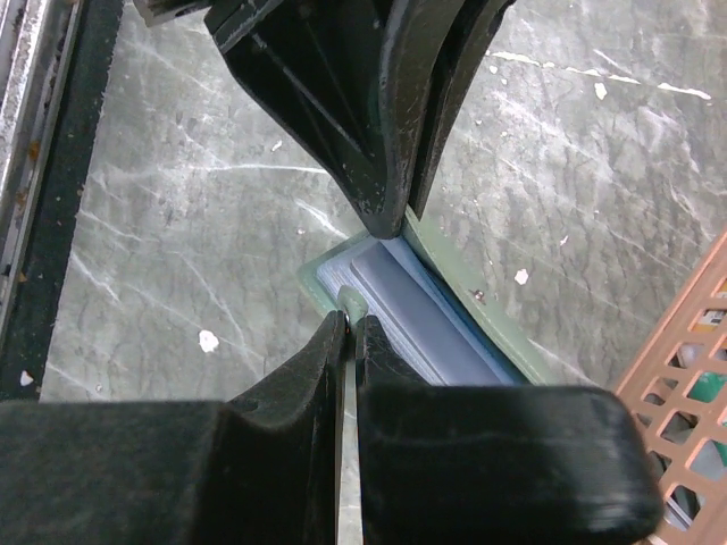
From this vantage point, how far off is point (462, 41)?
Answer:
Approximately 4.3 inches.
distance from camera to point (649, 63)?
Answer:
About 9.6 inches from the camera.
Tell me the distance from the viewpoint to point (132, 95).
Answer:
I'd estimate 8.7 inches.
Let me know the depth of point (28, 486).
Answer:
About 1.2 inches from the camera.
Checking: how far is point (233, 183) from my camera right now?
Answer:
Approximately 8.7 inches.
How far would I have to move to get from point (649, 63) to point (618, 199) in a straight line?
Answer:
I get 3.1 inches.
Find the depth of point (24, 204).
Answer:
8.7 inches, roughly.
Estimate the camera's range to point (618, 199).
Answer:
Close to 9.3 inches.
